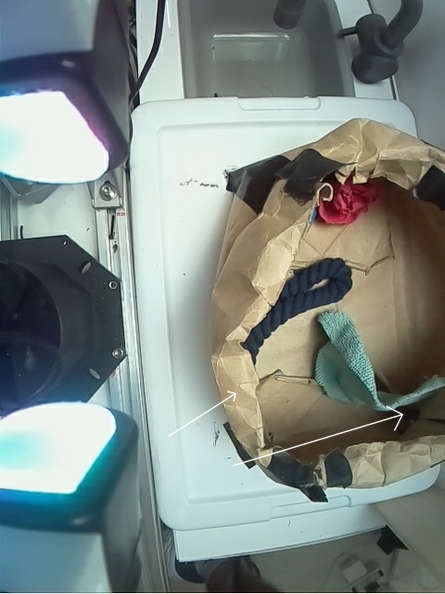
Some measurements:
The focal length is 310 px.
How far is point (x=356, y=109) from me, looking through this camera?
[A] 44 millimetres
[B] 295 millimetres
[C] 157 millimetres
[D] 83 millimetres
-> B
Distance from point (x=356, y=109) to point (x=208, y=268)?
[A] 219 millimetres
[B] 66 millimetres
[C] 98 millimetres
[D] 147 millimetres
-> A
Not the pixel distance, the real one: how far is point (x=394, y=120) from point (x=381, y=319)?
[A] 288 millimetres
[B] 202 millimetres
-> B
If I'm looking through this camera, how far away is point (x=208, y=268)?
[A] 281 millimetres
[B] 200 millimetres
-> A
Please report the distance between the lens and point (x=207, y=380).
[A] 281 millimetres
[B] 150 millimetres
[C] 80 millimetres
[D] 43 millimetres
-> A
